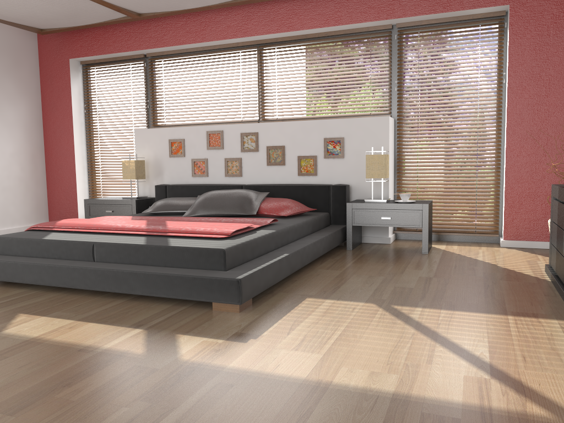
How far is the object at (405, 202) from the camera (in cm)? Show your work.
Endpoints: (395, 201), (415, 201)
Physical size: about 18.2 cm
Size in the image = 415 - 395 = 20 px
Focal length: about 490 px
Distance = focal length * physical size / size in the image = 490 * 18.2 / 20 = 445.9 cm
